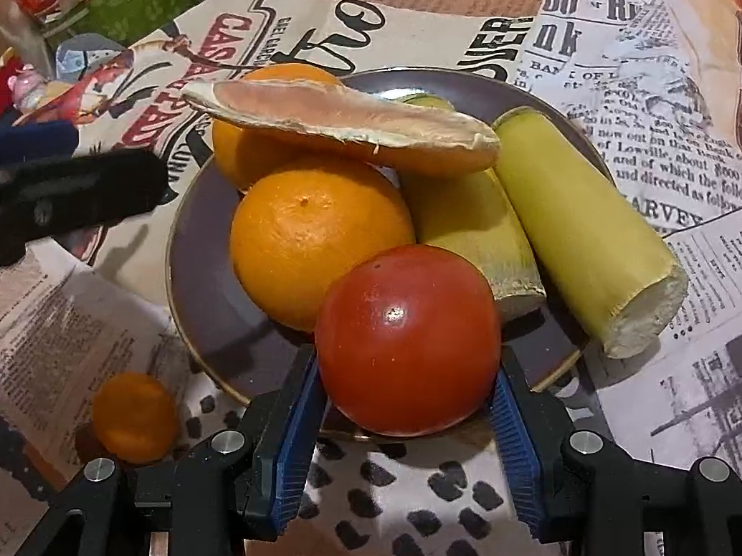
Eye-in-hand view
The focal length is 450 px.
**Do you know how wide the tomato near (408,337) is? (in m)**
~0.043 m

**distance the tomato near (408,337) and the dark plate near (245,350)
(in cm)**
~8.6 cm

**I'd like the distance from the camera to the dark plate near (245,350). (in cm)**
~15.4 cm

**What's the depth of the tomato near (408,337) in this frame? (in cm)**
~9.4 cm

